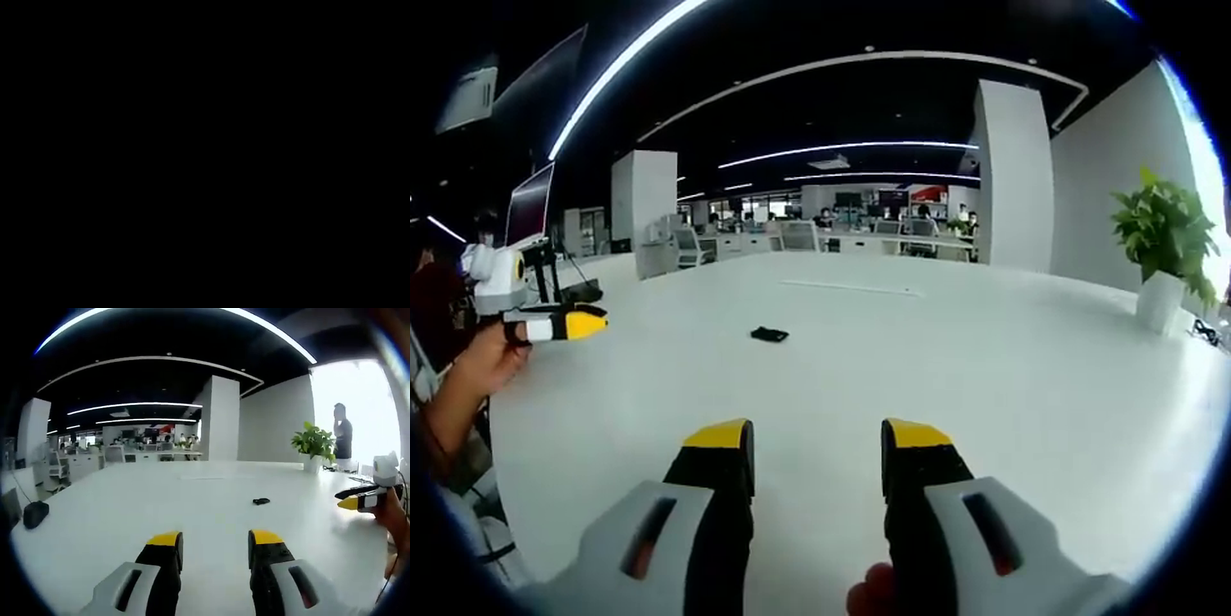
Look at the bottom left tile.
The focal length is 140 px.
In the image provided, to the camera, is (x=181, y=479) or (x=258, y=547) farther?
(x=181, y=479)

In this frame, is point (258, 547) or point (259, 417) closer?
point (258, 547)

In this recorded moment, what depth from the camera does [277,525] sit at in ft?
0.660

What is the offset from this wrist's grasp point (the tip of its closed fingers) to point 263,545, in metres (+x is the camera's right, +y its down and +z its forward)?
(0.039, 0.002, -0.046)

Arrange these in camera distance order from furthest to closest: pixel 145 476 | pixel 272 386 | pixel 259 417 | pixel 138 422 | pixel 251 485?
1. pixel 138 422
2. pixel 259 417
3. pixel 272 386
4. pixel 145 476
5. pixel 251 485

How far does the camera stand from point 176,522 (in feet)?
0.694

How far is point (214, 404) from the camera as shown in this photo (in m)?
2.568

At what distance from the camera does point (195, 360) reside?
6.464ft

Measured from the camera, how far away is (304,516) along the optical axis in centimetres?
22.2

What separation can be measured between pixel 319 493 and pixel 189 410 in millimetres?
5245

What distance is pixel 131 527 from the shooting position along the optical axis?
17.7cm

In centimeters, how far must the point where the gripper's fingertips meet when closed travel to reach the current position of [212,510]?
14.4

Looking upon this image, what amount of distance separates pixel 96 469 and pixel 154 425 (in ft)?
11.178

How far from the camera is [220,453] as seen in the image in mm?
2843

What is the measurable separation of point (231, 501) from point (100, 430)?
6116 millimetres

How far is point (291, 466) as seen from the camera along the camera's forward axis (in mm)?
1039

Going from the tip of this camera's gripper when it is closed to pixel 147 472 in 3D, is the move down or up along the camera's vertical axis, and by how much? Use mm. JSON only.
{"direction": "up", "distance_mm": 39}

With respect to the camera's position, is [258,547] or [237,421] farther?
[237,421]

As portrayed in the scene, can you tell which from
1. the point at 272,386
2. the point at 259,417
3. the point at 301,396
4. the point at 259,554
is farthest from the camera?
the point at 259,417

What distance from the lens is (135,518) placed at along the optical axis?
205mm

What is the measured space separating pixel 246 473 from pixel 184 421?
15.924 ft

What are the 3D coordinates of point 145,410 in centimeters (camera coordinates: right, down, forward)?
(-250.7, -224.0, 436.9)

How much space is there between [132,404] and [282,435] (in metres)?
4.612

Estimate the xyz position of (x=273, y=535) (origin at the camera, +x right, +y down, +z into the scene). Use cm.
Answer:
(4.8, 5.1, 8.8)

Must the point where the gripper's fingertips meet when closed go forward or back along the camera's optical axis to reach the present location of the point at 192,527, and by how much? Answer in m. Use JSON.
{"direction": "forward", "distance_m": 0.078}

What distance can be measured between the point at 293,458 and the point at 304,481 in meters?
2.013

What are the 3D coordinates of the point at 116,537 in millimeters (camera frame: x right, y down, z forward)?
(-136, 98, 143)
